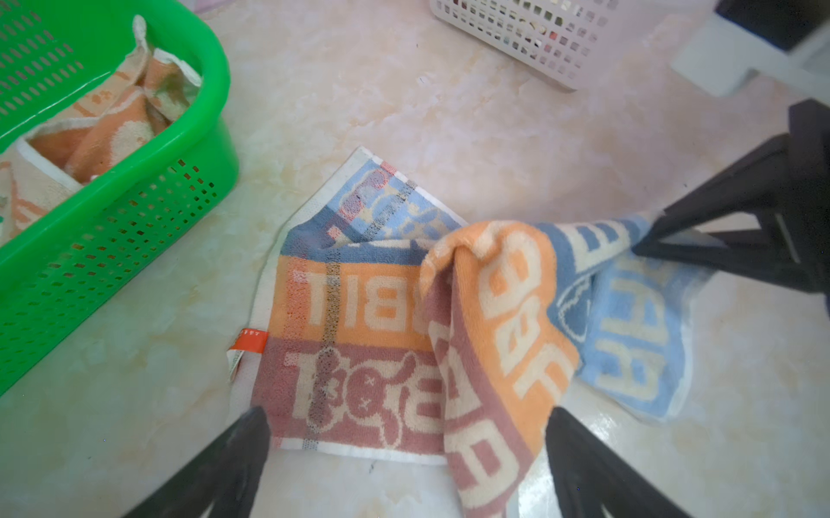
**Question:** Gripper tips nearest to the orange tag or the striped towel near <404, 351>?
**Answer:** the striped towel

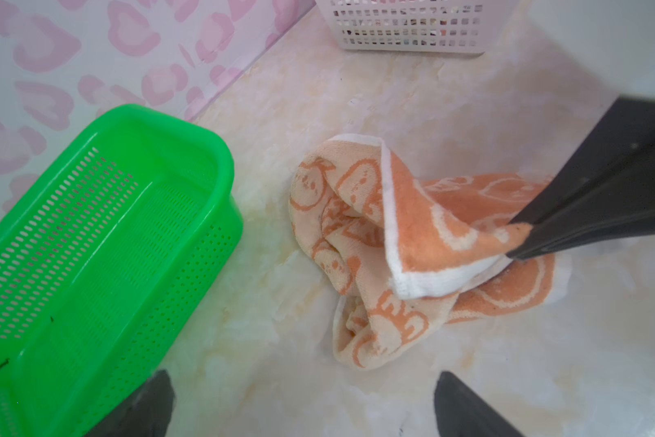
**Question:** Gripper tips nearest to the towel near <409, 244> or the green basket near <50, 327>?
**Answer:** the towel

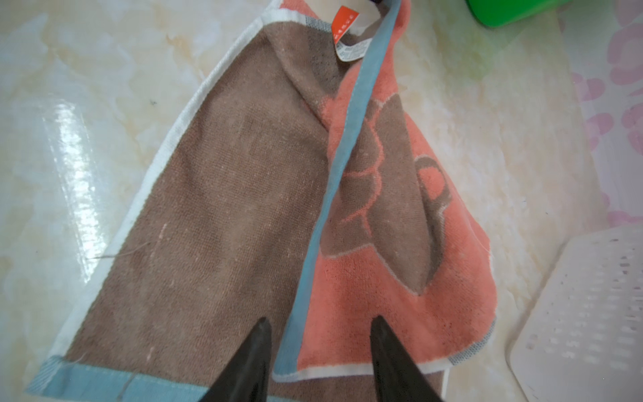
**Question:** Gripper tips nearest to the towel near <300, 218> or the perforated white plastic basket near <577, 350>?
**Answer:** the towel

